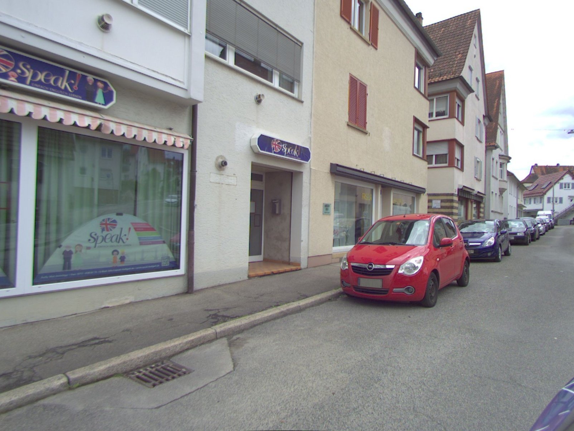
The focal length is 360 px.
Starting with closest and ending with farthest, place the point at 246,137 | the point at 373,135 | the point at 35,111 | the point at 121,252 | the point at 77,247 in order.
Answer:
the point at 35,111, the point at 77,247, the point at 121,252, the point at 246,137, the point at 373,135

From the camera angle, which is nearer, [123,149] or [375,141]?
[123,149]

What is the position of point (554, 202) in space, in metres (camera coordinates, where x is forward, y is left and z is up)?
(67.40, -50.64, 2.44)

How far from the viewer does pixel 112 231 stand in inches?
212

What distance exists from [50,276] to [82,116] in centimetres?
211

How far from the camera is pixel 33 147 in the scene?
4.55 meters

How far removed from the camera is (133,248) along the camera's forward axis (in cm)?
570

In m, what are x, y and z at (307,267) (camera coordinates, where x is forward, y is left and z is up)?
(9.37, -0.54, -1.30)

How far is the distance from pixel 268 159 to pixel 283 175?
5.10ft

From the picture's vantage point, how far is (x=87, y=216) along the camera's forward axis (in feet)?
17.1

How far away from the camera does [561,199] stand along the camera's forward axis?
2648 inches

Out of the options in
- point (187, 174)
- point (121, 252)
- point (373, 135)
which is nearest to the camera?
point (121, 252)

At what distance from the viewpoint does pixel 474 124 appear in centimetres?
2495

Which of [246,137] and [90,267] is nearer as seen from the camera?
[90,267]

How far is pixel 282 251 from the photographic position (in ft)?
31.6

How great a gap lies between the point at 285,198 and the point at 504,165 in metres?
35.5

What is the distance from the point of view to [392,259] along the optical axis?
19.4 ft

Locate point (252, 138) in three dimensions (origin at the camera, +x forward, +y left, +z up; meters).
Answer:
(7.62, 0.74, 1.58)

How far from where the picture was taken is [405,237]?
25.8 ft

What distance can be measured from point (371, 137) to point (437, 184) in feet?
38.6

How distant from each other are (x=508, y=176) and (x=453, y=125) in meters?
20.1

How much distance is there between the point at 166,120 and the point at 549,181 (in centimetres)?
8277

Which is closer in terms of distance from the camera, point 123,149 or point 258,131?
point 123,149
